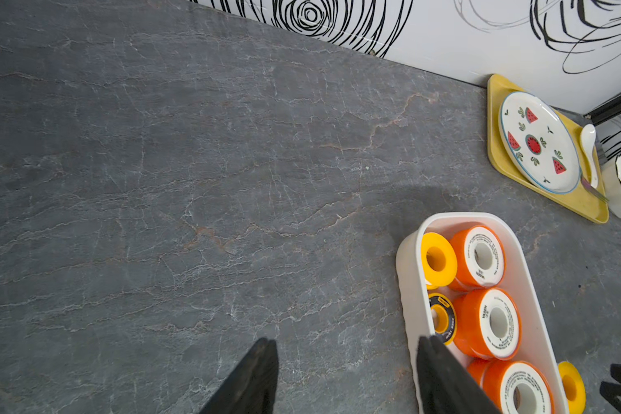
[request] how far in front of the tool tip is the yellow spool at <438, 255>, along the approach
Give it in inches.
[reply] 7.9 inches.
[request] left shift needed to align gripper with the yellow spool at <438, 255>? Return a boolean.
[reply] False
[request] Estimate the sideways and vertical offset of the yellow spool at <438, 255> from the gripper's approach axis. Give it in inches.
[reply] 4.3 inches right and 4.9 inches down.
